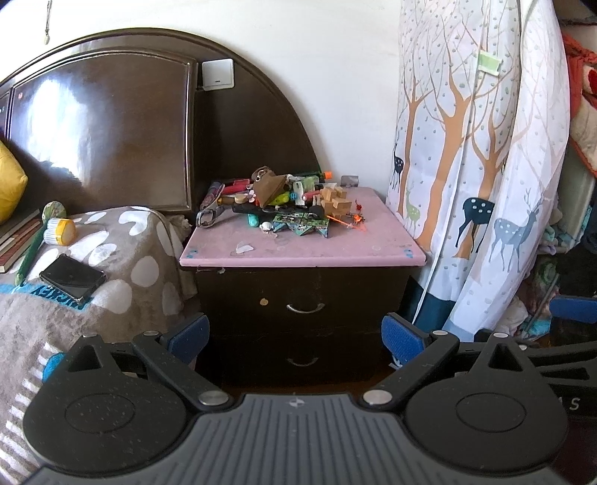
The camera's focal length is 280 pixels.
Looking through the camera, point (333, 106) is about 0.719 m away.
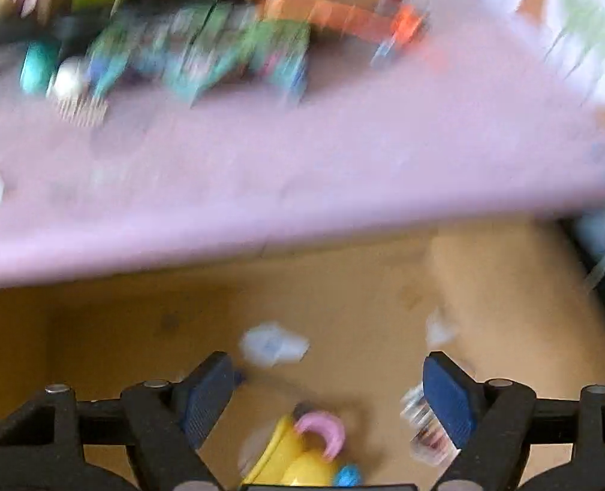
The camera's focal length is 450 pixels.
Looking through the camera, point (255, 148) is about 0.192 m away.
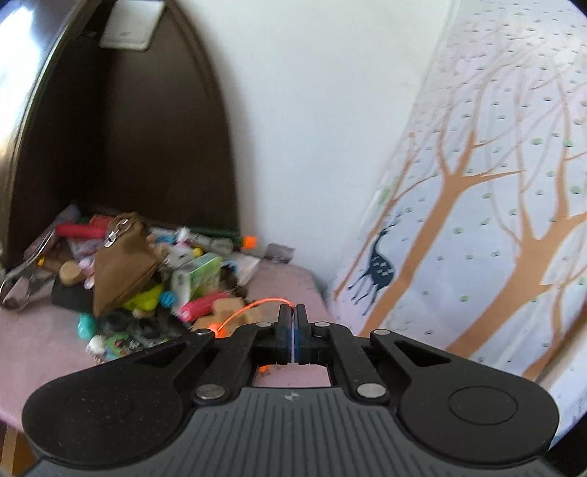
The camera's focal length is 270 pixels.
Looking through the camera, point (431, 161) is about 0.310 m away.
